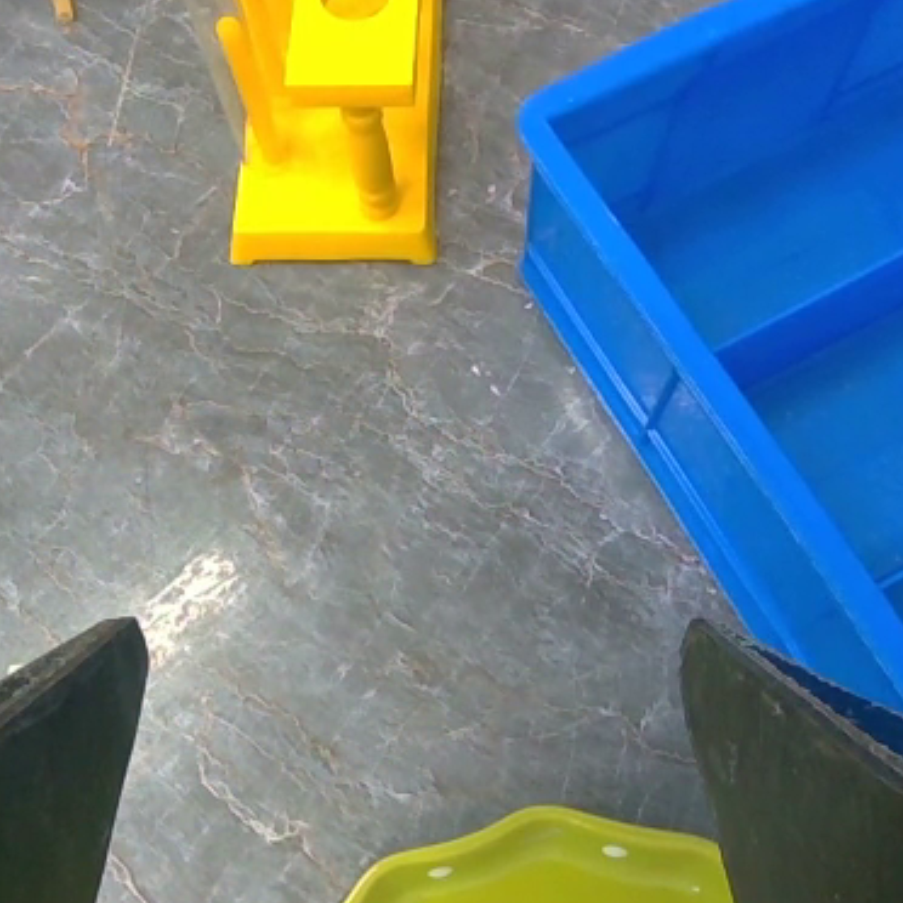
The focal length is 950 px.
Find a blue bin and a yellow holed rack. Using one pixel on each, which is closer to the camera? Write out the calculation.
Blue bin: at (860, 117), depth: about 37.0 cm
Yellow holed rack: at (333, 40), depth: about 28.4 cm
Depths: 28.4 < 37.0
Closer to the camera: yellow holed rack
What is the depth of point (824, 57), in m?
0.325
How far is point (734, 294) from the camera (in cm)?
35.3
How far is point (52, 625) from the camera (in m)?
0.330
